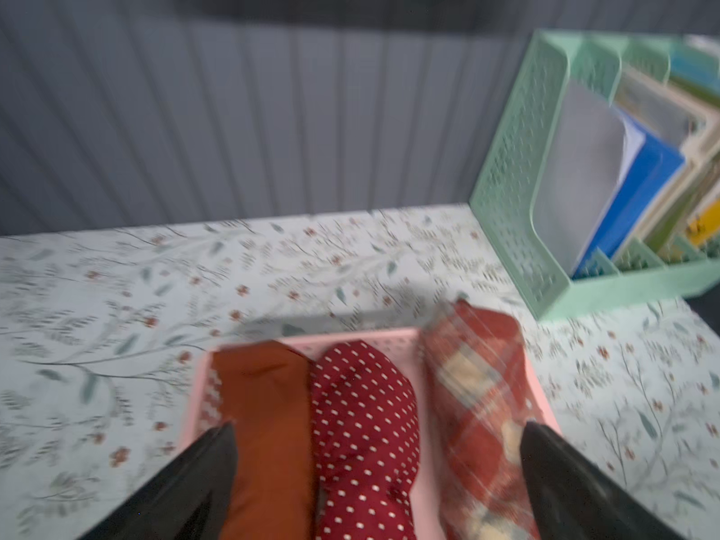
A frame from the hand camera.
sensor-to-cloth at [364, 400] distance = 300 mm
sensor-to-pink basket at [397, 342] distance = 347 mm
the pink basket L/R of the gripper = Right
